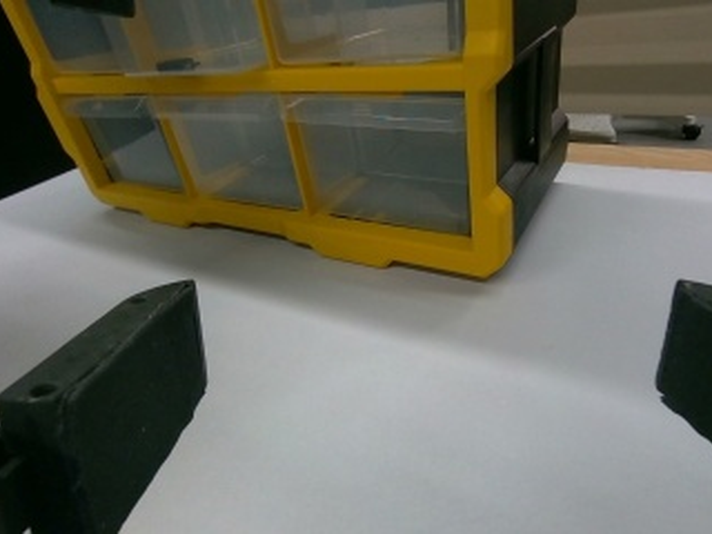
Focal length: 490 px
depth reading for point <710, 96>:
1165 millimetres
point <710, 457> depth value:
164 millimetres
point <105, 25>–point <348, 125> distance:
208 millimetres
camera-nearest of point <190, 167> and point <521, 76>:
point <521, 76>
camera-to-point <348, 125> distance:
259 millimetres
measured depth of point <105, 25>:
342 millimetres
depth reading for point <72, 76>:
391 millimetres
